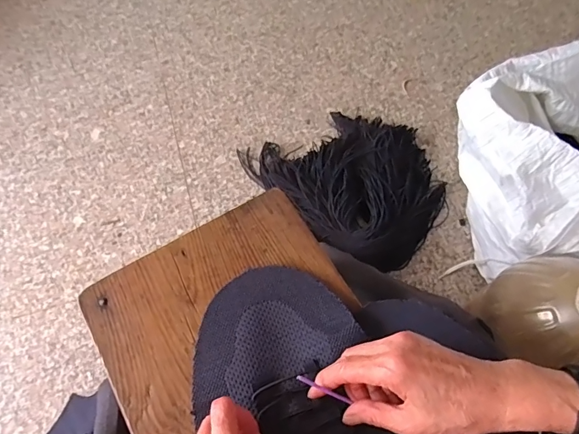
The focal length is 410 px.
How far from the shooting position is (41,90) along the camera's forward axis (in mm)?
1115

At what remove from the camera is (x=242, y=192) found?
954 millimetres

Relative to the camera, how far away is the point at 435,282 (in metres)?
0.844

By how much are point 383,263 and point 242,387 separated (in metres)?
0.521

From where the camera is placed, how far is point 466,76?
106.4 cm

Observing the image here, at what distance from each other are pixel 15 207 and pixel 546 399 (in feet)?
3.498

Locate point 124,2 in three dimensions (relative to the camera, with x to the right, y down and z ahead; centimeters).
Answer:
(-46.3, -60.4, 123.9)

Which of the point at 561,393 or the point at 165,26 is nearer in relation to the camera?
the point at 561,393

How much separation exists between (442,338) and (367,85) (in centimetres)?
83.3

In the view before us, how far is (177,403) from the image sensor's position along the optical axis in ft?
1.202

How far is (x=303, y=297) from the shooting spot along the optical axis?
393mm

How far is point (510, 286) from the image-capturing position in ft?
1.754

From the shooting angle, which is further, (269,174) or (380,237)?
(269,174)

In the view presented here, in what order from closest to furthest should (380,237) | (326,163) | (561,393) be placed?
(561,393), (380,237), (326,163)

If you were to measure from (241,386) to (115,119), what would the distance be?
2.933 feet

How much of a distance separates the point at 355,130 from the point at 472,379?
74.2 centimetres

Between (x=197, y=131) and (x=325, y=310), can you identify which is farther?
(x=197, y=131)

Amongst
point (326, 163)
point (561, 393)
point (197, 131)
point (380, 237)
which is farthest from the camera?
point (197, 131)

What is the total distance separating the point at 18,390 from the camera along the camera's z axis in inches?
31.27

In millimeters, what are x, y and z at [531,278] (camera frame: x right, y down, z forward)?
(316, 80, 513)

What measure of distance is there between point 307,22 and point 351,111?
330mm

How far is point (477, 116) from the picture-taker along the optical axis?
77.1cm

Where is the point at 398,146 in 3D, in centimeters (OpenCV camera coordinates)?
(25.0, -16.0, 93.2)
